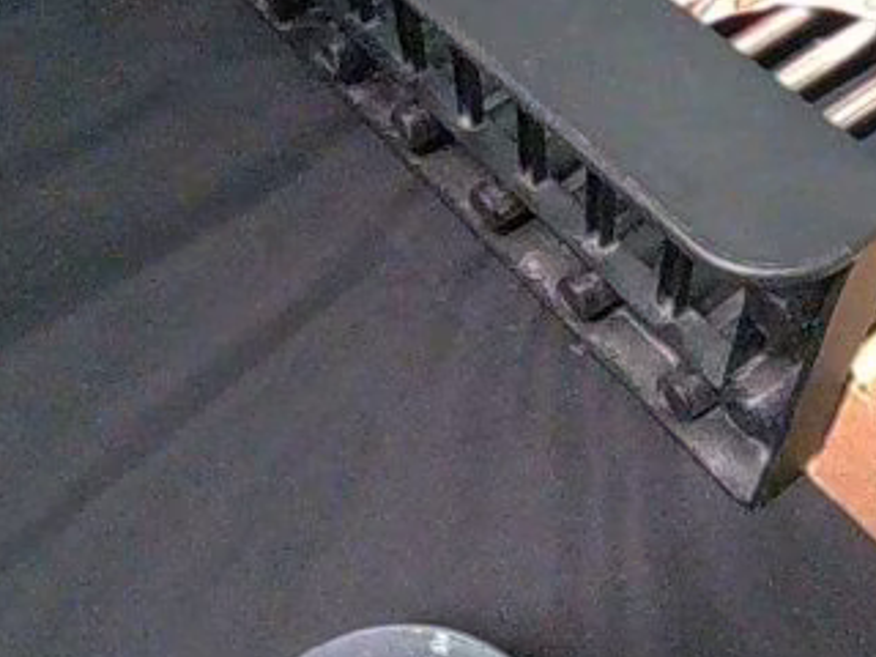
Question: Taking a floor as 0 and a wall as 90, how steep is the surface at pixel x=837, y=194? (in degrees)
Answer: 0 deg.

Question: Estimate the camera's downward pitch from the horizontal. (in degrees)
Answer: 55 deg.

